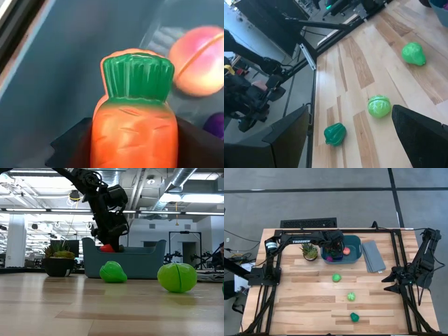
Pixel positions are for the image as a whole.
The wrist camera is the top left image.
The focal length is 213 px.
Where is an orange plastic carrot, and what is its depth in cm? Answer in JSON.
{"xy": [132, 142], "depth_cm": 8.1}
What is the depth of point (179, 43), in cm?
16.5
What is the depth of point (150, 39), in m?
0.207
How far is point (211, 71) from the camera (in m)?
0.151
